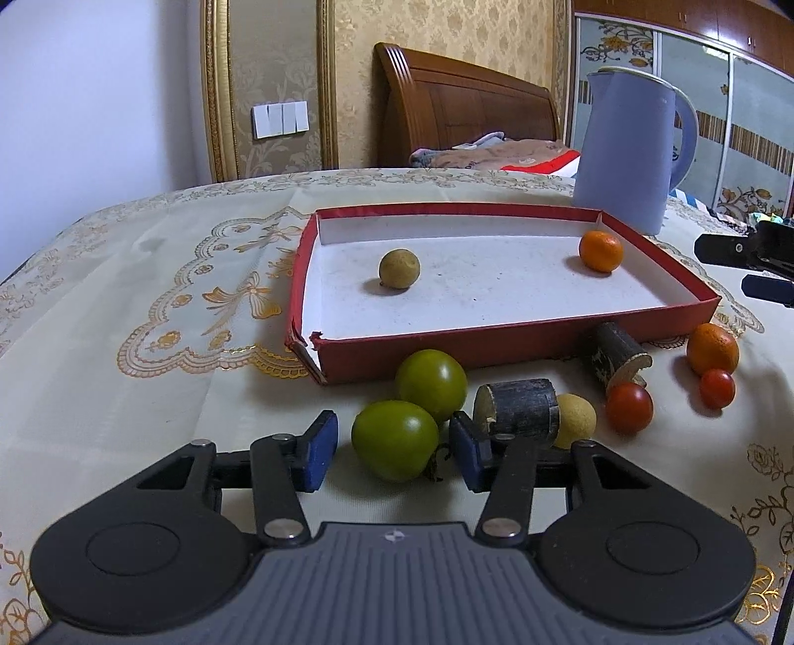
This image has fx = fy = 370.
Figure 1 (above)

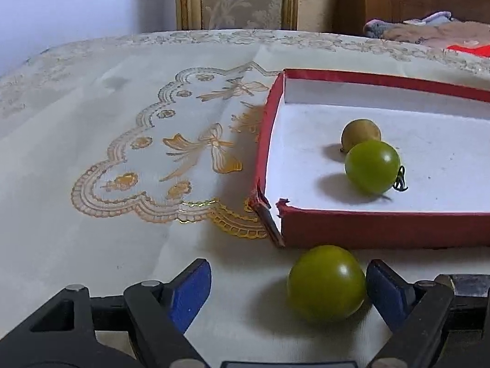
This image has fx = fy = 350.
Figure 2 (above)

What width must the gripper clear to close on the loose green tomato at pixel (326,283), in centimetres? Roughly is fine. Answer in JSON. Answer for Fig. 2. {"estimate_cm": 3}
